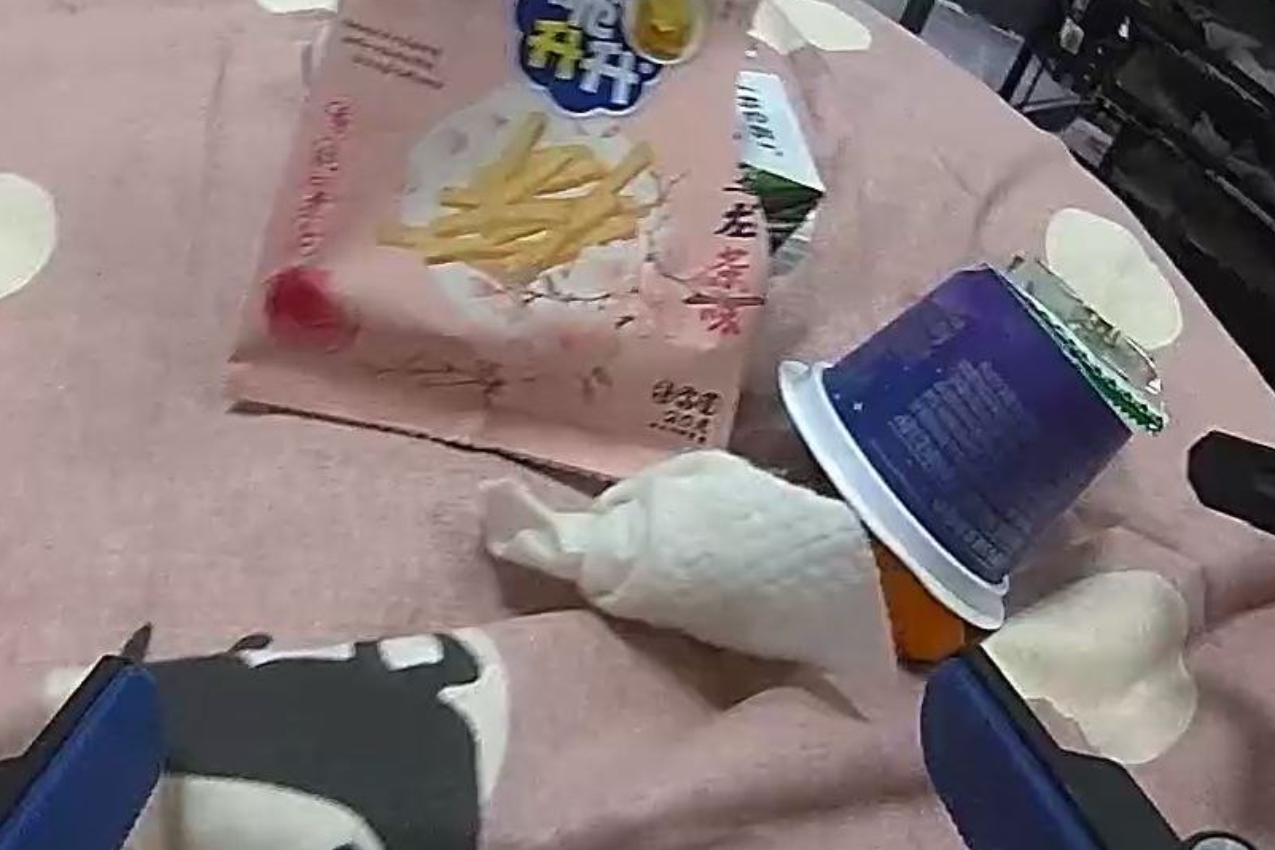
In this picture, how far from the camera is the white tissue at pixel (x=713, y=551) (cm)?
about 16.5 cm
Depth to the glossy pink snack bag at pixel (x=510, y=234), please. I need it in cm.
about 19.4 cm
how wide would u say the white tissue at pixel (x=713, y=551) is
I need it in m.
about 0.032 m
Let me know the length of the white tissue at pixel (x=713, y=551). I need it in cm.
about 7.5 cm
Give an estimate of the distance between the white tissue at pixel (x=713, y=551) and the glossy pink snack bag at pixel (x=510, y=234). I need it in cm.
about 7.5 cm
